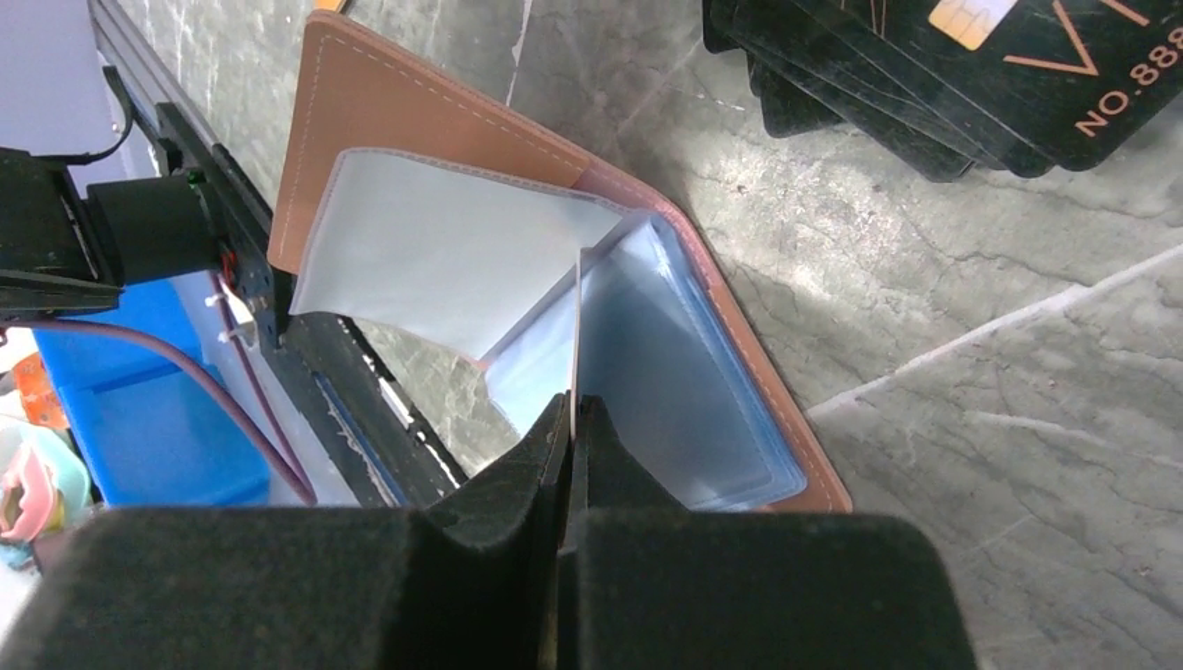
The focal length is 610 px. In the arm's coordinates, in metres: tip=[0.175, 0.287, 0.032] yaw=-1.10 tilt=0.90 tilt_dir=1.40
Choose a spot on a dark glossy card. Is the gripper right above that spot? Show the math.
Dark glossy card: at (1066, 66)
Where the gripper would land: (618, 390)
Gap right in the picture ≈ 0.080 m
Gap up in the picture ≈ 0.075 m
Picture right, in the arm's axes = (cos(yaw), sin(yaw)) = (cos(-1.10), sin(-1.10)) = (0.454, -0.891)
Picture up, in the arm's axes = (-sin(yaw), cos(yaw)) = (0.891, 0.454)
Move = gap right * picture right + gap up * picture up = 0.080 * (0.454, -0.891) + 0.075 * (0.891, 0.454) = (0.103, -0.037) m
Target = tip + move = (0.175, 0.287) + (0.103, -0.037) = (0.278, 0.250) m
Length of the move = sqrt(0.103^2 + (-0.037)^2) = 0.109 m
Lined up (within 0.02 m)? 0.109 >= 0.02, so no
